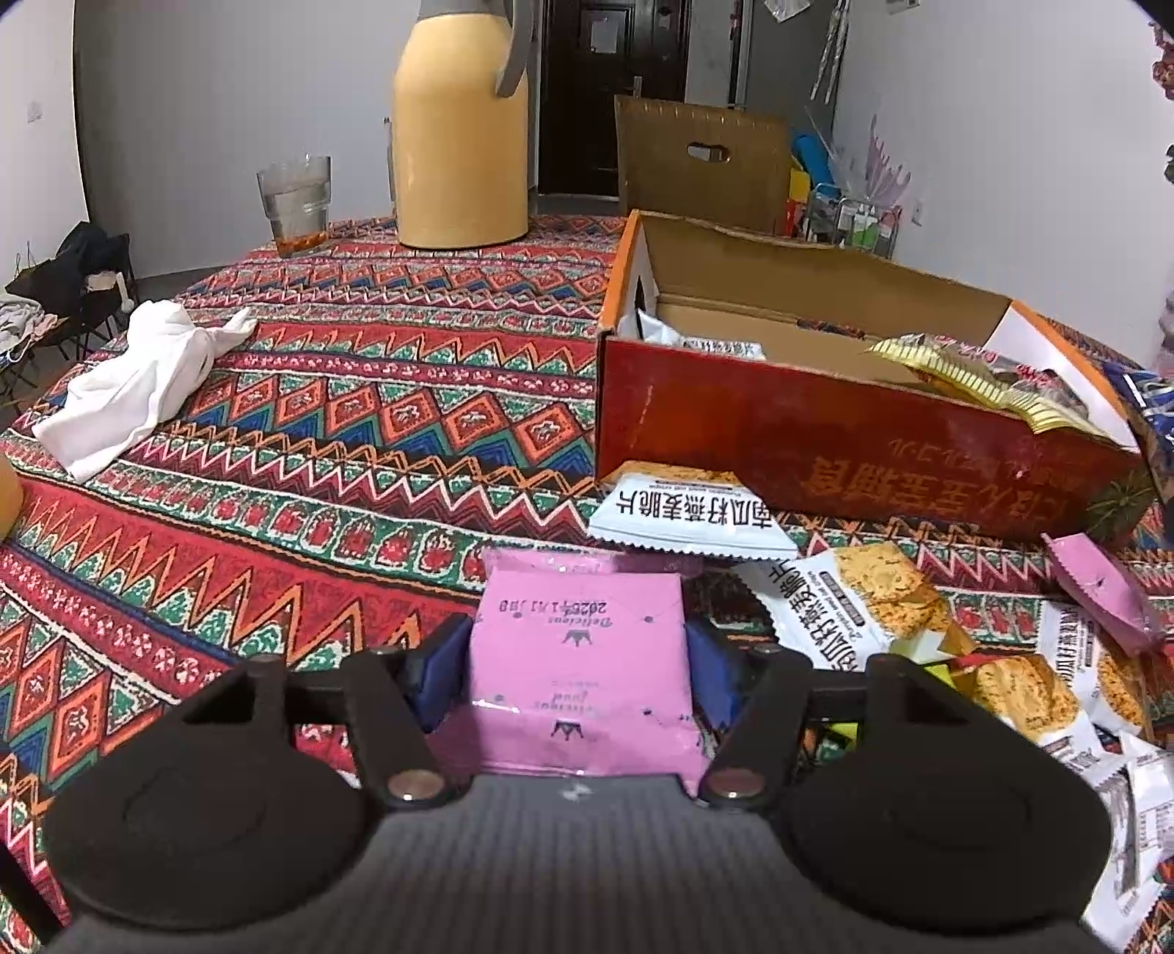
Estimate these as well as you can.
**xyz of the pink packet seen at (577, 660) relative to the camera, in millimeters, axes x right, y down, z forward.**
(0, 41, 128)

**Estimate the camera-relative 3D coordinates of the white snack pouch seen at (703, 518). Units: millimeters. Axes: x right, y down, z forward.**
(37, 8, 162)

